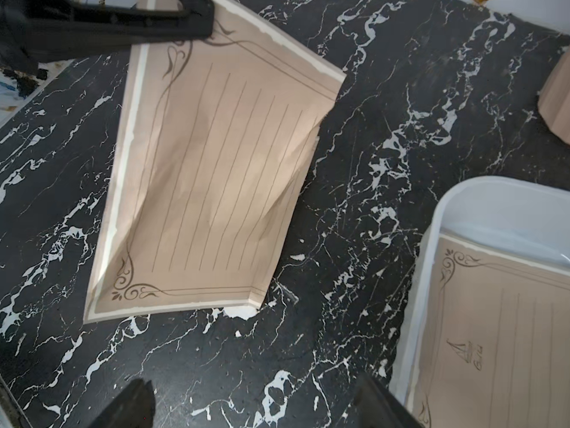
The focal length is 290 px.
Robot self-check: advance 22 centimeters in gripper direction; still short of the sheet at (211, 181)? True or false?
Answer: False
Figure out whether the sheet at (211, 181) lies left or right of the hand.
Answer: My answer: left.
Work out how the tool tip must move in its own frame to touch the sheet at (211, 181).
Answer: It's 3.0 centimeters to the left, 2.9 centimeters up and 11.7 centimeters forward.
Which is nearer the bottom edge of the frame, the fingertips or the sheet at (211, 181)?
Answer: The fingertips are closer to the bottom edge than the sheet at (211, 181).
